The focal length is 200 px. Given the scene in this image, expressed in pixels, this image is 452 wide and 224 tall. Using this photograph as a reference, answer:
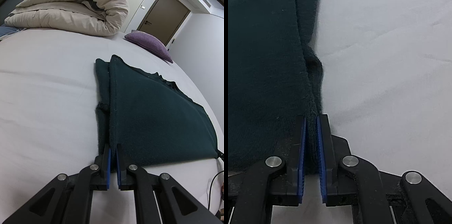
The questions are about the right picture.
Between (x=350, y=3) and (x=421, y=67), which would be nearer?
(x=421, y=67)

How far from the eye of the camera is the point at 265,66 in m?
0.184

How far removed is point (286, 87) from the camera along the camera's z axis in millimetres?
172

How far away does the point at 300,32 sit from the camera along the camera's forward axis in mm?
203

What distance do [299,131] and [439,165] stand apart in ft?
0.328

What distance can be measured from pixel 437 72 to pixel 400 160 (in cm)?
7.9

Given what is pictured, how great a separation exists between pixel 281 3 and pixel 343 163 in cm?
21.8

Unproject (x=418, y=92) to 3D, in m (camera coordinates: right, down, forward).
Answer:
(0.062, -0.013, 0.154)

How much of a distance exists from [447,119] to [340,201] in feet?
0.348

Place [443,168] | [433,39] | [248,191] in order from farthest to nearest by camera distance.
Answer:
[433,39], [443,168], [248,191]

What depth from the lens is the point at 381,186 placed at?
76mm

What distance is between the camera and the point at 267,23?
0.211 meters

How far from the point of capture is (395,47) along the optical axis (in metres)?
0.175

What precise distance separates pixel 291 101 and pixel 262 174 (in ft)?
0.317

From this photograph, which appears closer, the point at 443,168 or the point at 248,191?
the point at 248,191

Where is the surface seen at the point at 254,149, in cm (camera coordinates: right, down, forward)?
(-6.8, 3.3, 15.6)

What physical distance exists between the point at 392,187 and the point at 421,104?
8.8 centimetres

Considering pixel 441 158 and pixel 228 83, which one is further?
pixel 228 83

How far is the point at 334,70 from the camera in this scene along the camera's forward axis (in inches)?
6.95

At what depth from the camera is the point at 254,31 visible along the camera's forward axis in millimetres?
210

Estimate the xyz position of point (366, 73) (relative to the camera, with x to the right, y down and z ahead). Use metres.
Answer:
(0.022, -0.032, 0.169)

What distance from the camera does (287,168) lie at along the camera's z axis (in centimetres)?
8.7

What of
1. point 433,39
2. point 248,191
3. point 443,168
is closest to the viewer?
point 248,191
